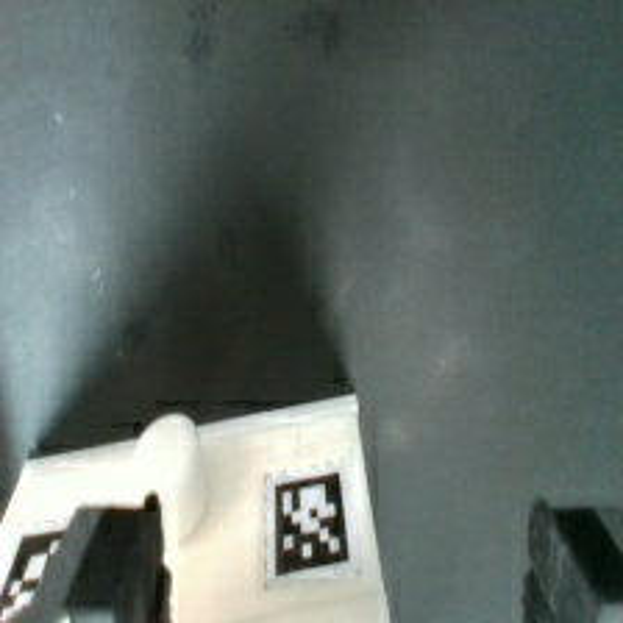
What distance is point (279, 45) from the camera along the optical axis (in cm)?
12.0

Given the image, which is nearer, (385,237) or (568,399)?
(385,237)

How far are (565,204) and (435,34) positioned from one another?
55 mm

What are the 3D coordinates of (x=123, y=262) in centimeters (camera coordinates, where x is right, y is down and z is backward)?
(-5.8, -0.7, -13.2)

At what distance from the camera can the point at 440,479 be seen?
0.165m

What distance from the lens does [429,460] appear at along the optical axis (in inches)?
6.39

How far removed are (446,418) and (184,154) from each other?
0.102 meters

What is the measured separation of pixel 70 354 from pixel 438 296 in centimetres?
11.8

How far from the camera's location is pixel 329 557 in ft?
0.395

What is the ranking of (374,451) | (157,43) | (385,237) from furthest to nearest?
(374,451), (385,237), (157,43)

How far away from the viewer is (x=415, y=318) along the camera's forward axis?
5.75 inches

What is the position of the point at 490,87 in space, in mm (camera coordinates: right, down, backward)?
(51, -36, -128)

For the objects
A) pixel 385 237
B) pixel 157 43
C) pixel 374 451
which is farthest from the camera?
pixel 374 451

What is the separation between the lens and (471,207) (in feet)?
0.451

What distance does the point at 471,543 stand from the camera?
0.175m

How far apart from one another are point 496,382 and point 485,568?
0.051 metres

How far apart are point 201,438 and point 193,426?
0.063ft

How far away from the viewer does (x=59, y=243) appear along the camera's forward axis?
129 mm

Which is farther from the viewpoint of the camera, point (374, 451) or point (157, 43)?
point (374, 451)

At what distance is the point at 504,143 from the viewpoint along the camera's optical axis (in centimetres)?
13.3

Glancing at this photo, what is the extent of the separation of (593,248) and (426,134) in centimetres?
6.3

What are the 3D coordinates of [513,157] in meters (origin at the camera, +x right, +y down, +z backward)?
(0.060, -0.026, -0.134)

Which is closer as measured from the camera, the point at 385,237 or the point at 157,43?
the point at 157,43
